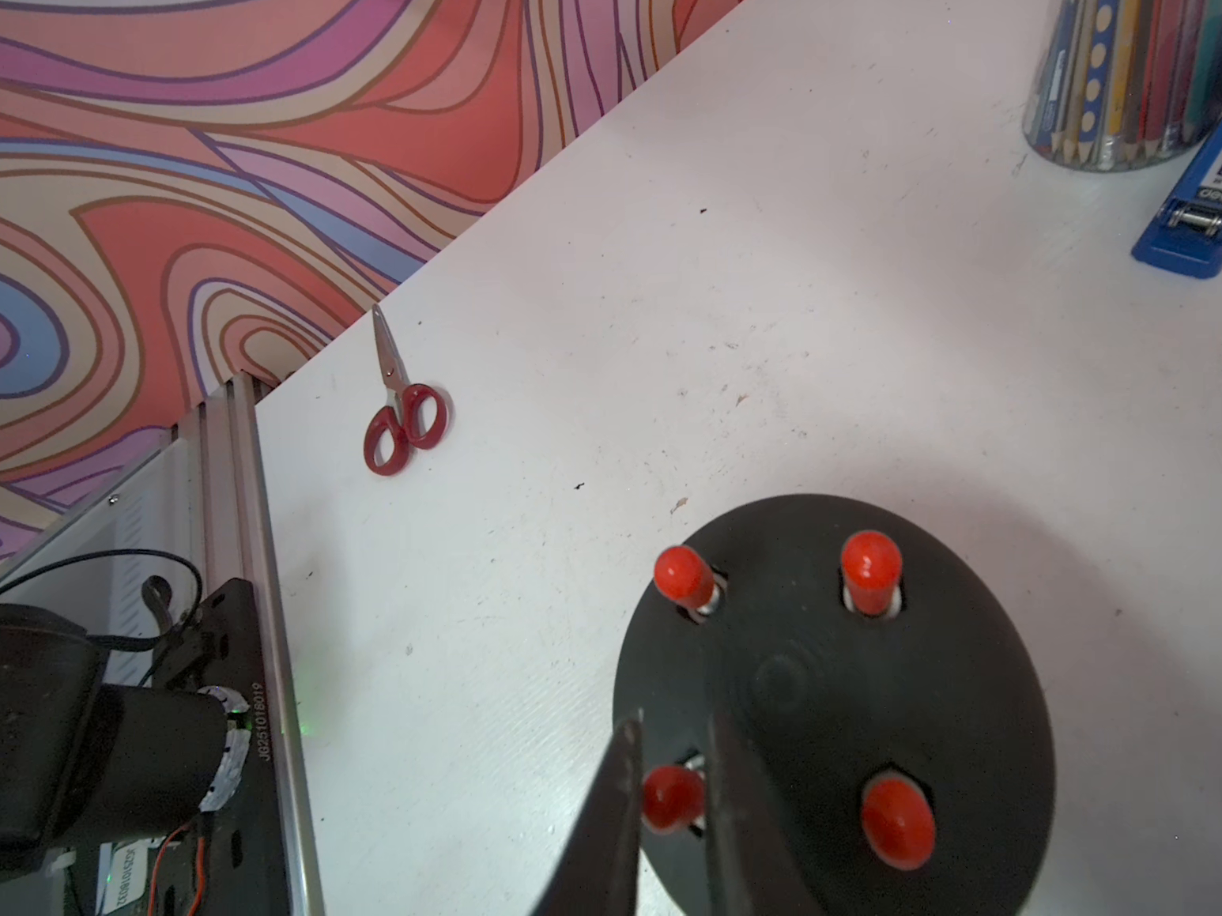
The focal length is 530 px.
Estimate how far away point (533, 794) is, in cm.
23.7
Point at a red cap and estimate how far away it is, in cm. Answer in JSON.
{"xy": [895, 808], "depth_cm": 8.6}
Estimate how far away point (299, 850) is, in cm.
26.0
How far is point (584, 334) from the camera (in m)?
0.358
